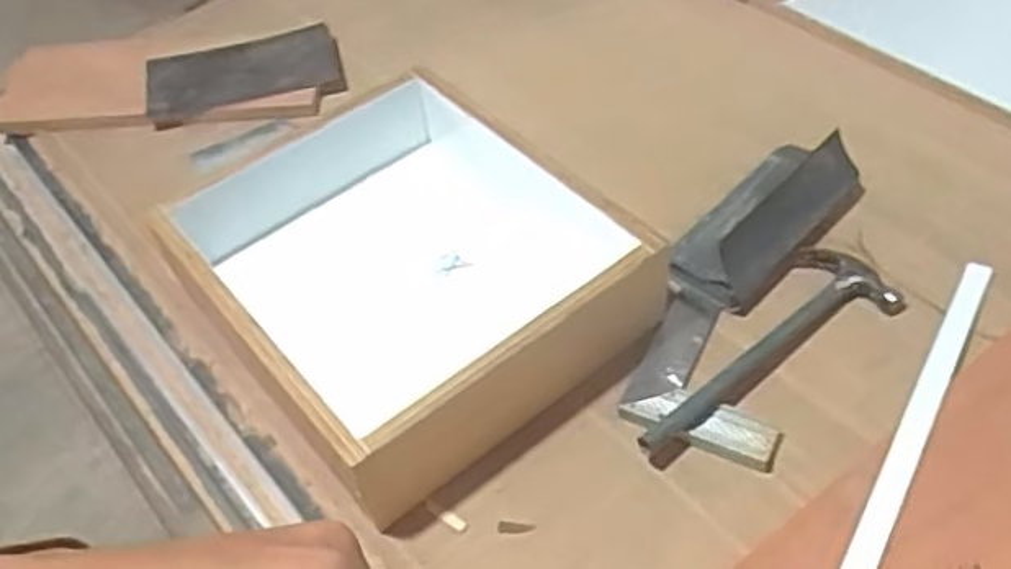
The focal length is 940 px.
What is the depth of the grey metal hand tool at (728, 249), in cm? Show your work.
Opposite edges: (849, 156), (621, 401)
True size across the line of sight ≈ 33.4 cm
Size in pixels = sqrt((849 - 621)^2 + (401 - 156)^2) = 335 px
Distance = focal length * true size / size in pixels = 940 * 33.4 / 335 = 93.7 cm
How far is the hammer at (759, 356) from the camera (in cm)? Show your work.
Opposite edges: (638, 442), (897, 292)
True size across the line of sight ≈ 28.3 cm
Size in pixels = sqrt((897 - 638)^2 + (442 - 292)^2) = 299 px
Distance = focal length * true size / size in pixels = 940 * 28.3 / 299 = 89.0 cm
